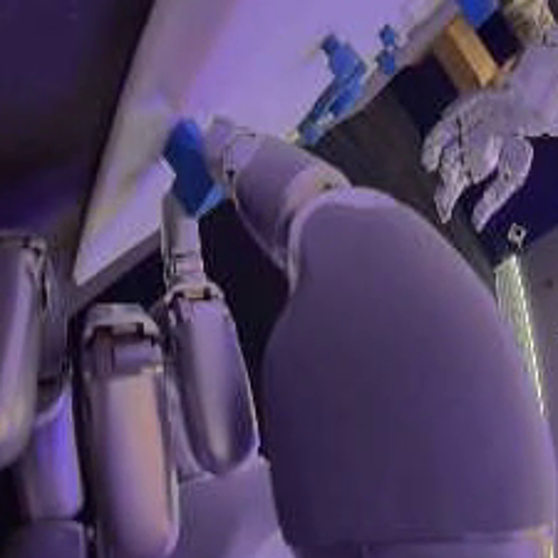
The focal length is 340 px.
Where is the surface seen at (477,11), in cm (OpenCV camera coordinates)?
(9.1, -9.7, 11.9)

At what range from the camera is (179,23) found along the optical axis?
6.8 cm

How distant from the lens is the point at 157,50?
7.2 centimetres

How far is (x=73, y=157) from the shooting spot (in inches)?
3.37

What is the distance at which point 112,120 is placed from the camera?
0.09 metres

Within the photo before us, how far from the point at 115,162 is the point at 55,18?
0.162ft

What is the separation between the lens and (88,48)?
0.06 meters

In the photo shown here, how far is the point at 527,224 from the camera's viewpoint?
2.47 m

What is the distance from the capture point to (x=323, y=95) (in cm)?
25.9

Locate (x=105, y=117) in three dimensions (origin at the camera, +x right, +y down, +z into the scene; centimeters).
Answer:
(-5.0, -3.8, 8.5)

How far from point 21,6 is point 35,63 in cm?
1.3

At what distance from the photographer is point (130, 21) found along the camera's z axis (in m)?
0.07

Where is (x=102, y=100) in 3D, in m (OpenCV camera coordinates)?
(-0.048, -0.039, 0.079)

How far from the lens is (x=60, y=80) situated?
62 mm
